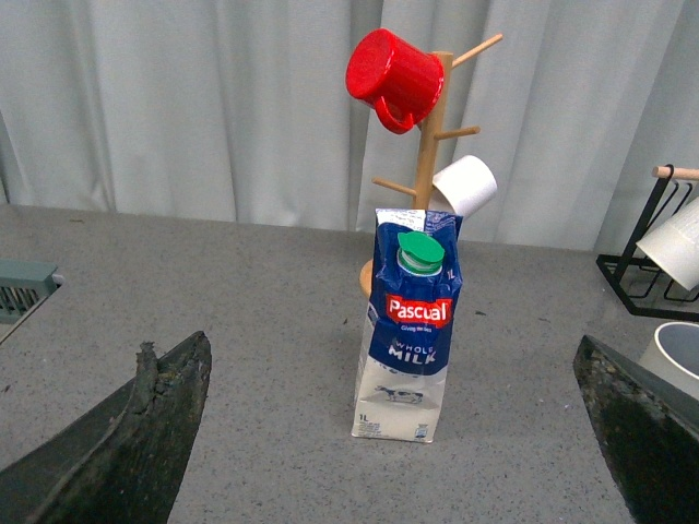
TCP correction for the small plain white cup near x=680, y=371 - 26cm right, then 18cm down
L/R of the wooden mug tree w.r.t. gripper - right
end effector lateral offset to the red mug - 3cm right
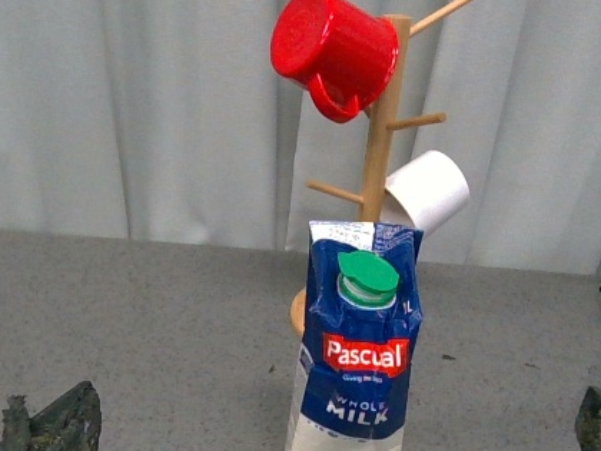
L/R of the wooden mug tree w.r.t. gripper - right
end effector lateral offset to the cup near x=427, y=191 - 12cm right
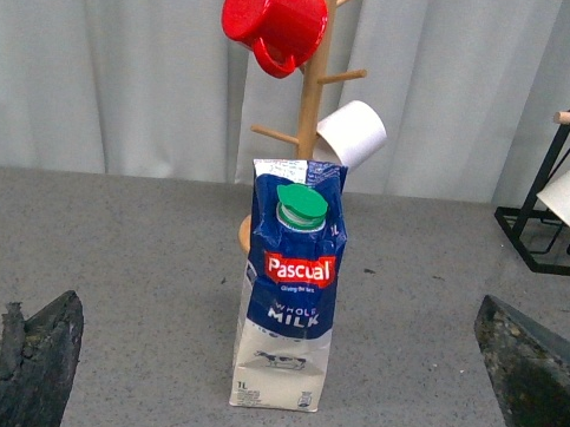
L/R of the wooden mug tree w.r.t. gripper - right
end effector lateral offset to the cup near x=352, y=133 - 12cm right
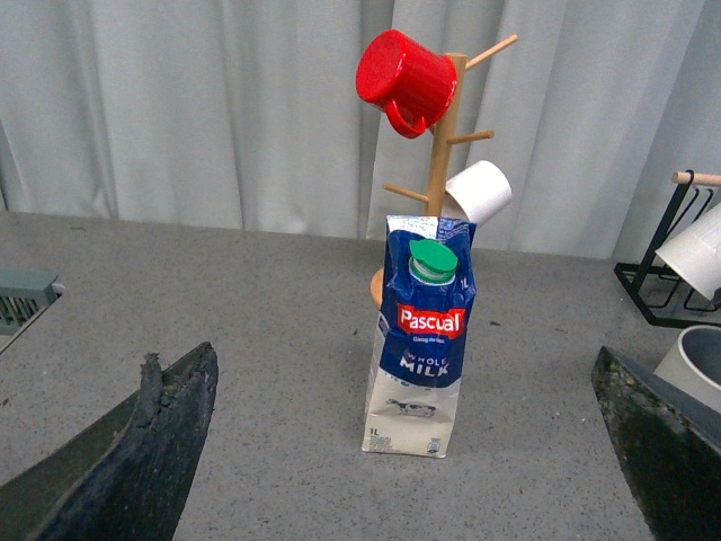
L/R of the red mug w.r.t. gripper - right
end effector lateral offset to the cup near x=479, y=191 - 13cm right
